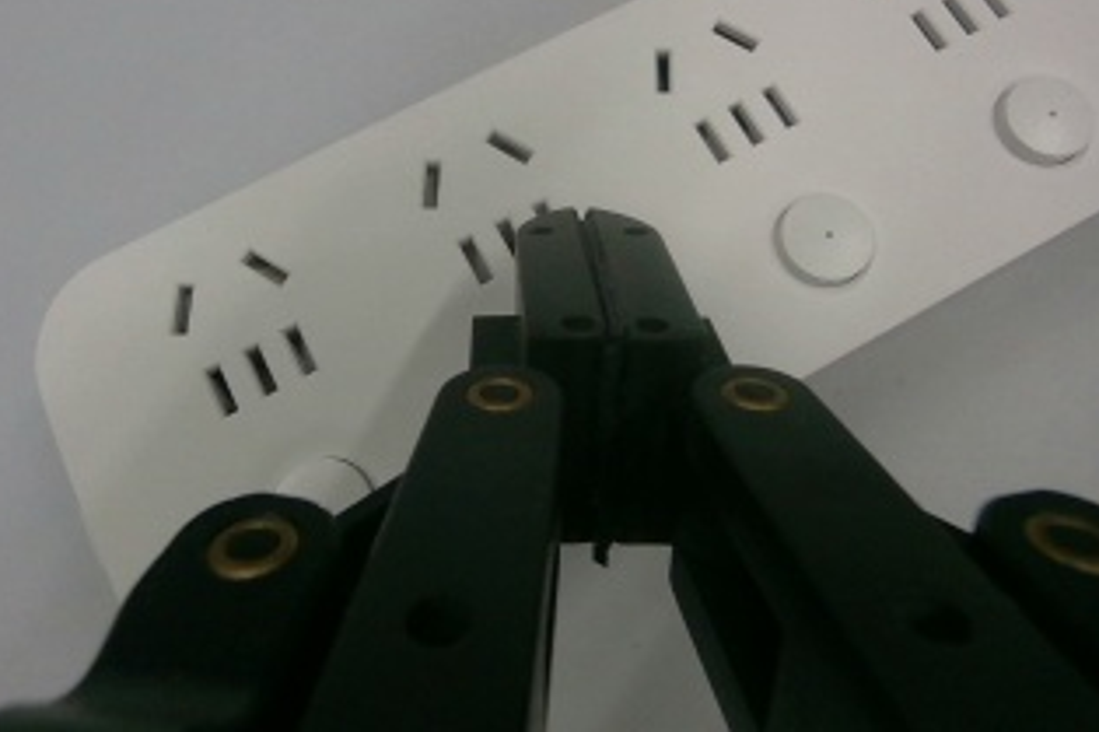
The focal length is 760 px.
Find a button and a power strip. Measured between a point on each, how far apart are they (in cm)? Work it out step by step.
Button: at (824, 232), depth ≈ 11.5 cm
Power strip: at (890, 92), depth ≈ 12.2 cm
Gap across the image ≈ 2.7 cm
Depth gap = 12.2 − 11.5 = 0.7 cm
Distance = √(gap across the image² + depth gap²) = √(2.7² + 0.7²) = 2.8 cm
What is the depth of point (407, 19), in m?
0.163
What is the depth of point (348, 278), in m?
0.116
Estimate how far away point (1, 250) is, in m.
0.150
